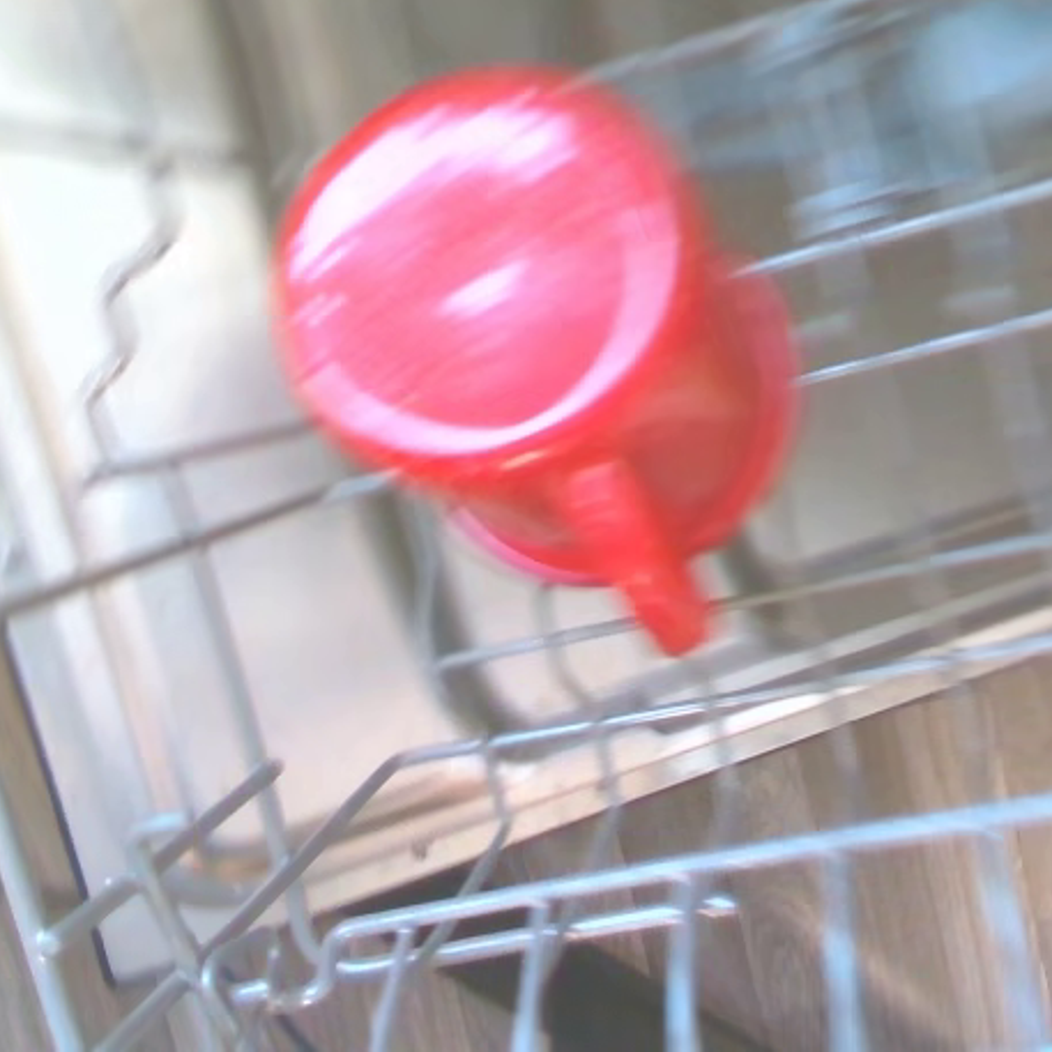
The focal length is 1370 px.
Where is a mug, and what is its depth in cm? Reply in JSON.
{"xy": [521, 328], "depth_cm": 24.7}
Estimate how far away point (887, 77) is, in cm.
33.6
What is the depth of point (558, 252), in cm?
24.6
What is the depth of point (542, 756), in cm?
46.9
